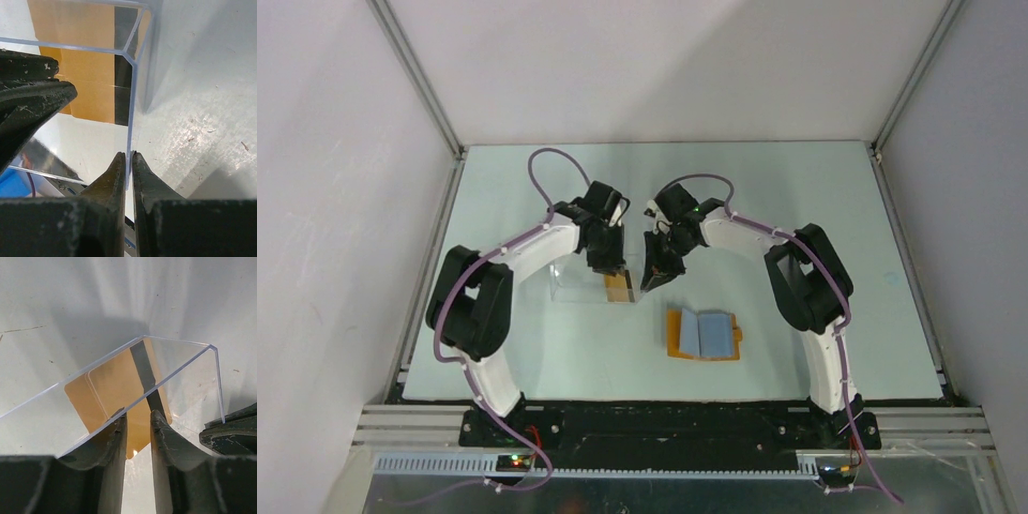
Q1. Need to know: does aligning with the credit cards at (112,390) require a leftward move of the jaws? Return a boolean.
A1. True

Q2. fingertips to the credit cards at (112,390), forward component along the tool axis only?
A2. 3.8 centimeters

